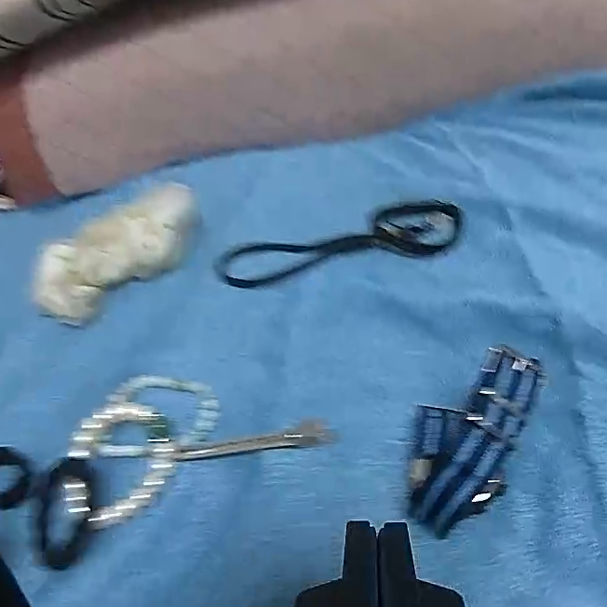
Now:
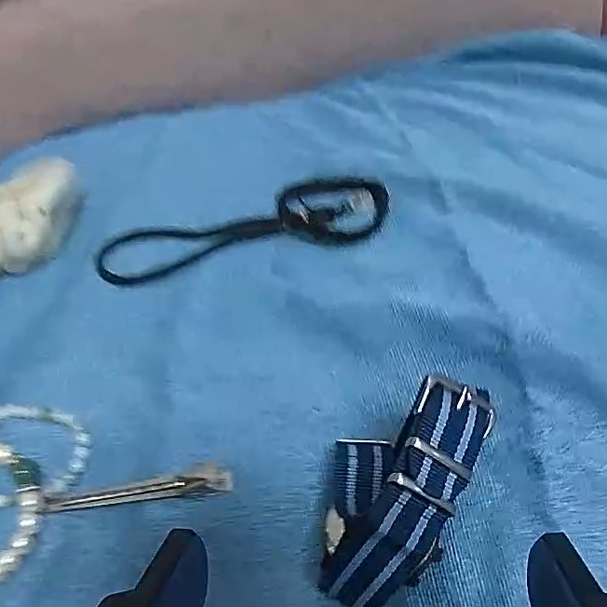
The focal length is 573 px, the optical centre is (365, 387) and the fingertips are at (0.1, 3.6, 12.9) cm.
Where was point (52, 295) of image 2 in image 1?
[176, 296]
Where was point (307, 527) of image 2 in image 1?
[397, 471]
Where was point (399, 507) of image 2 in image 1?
[469, 441]
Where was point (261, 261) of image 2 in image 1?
[357, 269]
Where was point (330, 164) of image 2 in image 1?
[413, 191]
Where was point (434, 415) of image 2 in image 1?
[495, 372]
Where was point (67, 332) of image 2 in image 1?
[190, 326]
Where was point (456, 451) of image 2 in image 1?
[514, 401]
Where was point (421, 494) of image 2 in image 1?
[487, 430]
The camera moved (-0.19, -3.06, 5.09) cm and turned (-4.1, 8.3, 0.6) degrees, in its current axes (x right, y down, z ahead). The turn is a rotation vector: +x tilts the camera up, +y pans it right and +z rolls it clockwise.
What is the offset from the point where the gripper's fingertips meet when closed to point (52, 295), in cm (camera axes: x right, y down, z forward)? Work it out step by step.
Match in image 1: (176, 296)
Lens distortion: too large to triangulate
Depth ≈ 26.9 cm
Right of the camera ≈ -16.7 cm
Down from the camera ≈ -4.9 cm
From the fingertips = (right, down, depth) - fingertips = (-16.7, -4.9, 26.9) - (0.1, 3.6, 12.9) = (-16.8, -8.5, 14.0) cm
Between the fingers? no
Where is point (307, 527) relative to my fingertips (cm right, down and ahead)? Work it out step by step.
Match in image 1: (397, 471)
Lens distortion: small
Without the rotation = (397, 471) rotated by (4.1, -8.3, -0.6) degrees = (315, 430)
Parallax in y = 430 - 527 = -97 px
Pixels from centre = 430 - 387 = 43 px
Depth = (focal length × move down - pixels from centre × move ahead) / parallax = (573 × (-3.06) - 43 × 5.09) / (-97) = (-1753.38 - 218.87) / (-97) = -1972.25 / (-97) = 20.3 cm
Right of the camera = (x - centre x) × depth / focal length = (307 - 365) × 20.3 / 573 = -2.1 cm
Down from the camera = (y - centre y) × depth / focal length = (527 - 387) × 20.3 / 573 = 5.0 cm
From the fingertips = (right, down, depth) - fingertips = (-2.1, 5.0, 20.3) - (0.1, 3.6, 12.9) = (-2.2, 1.4, 7.4) cm
Between the fingers? no
